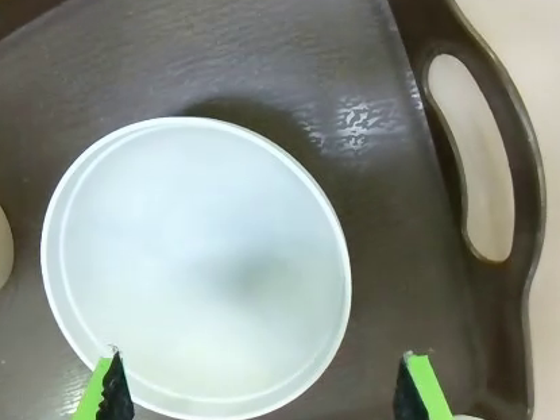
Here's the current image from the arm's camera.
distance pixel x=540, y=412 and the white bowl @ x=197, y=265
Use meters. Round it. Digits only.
0.20
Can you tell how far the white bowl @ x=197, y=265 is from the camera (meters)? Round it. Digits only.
0.21
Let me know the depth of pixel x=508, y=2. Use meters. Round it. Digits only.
0.18
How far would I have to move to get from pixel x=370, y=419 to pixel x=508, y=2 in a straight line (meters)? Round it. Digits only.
0.21
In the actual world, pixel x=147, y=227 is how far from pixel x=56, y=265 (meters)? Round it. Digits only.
0.05
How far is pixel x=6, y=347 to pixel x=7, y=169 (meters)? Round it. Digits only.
0.11
